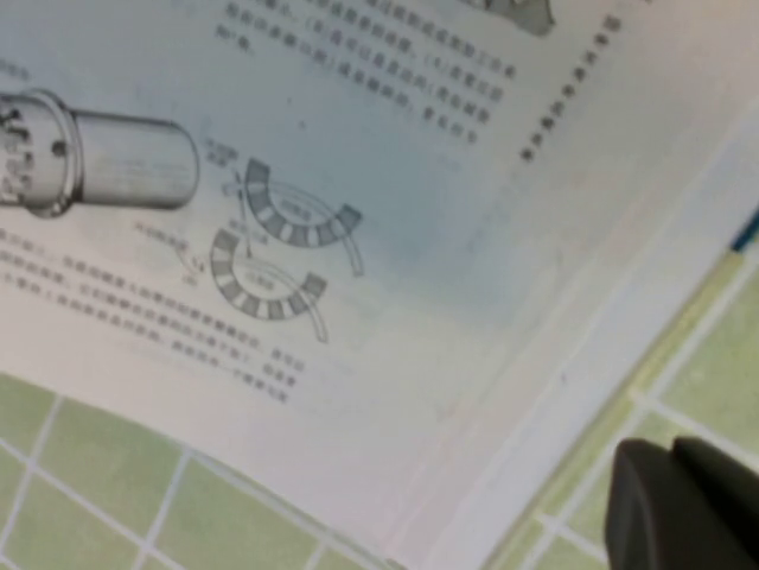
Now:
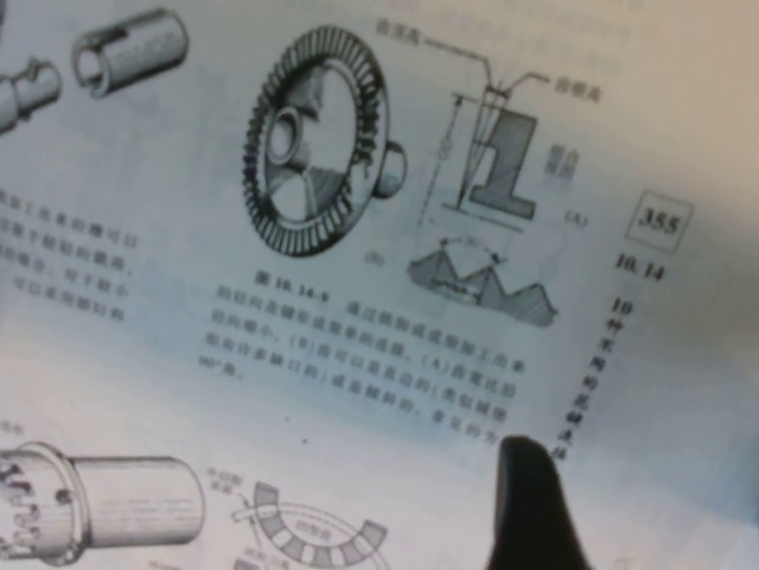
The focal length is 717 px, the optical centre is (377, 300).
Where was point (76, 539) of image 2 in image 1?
[66, 193]
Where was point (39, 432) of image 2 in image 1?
[44, 81]
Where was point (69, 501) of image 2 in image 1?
[64, 154]
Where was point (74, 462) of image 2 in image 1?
[75, 115]
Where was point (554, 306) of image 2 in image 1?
[553, 18]
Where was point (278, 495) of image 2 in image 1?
[268, 173]
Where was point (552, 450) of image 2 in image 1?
[522, 152]
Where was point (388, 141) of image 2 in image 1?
out of view
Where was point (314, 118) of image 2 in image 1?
out of view
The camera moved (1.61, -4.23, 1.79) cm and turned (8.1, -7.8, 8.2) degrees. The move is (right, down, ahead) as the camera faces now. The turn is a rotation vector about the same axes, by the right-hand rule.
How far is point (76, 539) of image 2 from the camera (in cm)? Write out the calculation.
Same point in image 1: (66, 193)
Lens distortion: small
Corrected for the turn = (66, 193) rotated by (-8.1, 7.8, -8.2) degrees = (173, 334)
Parallax in y = 334 − 539 = -205 px
Pixels from centre = 334 − 300 = 34 px
Depth = (focal length × move down − pixels from centre × move ahead) / parallax = (717 × (-4.23) − 34 × 1.79) / (-205) = (-3032.91 − 60.86) / (-205) = -3093.77 / (-205) = 15.1 cm
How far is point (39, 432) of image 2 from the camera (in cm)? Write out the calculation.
Same point in image 1: (44, 81)
Lens distortion: small
Corrected for the turn = (44, 81) rotated by (-8.1, 7.8, -8.2) degrees = (145, 235)
Parallax in y = 235 − 432 = -197 px
Pixels from centre = 235 − 300 = -65 px
Depth = (focal length × move down − pixels from centre × move ahead) / parallax = (717 × (-4.23) − (-65) × 1.79) / (-197) = (-3032.91 − (-116.35)) / (-197) = -2916.56 / (-197) = 14.8 cm
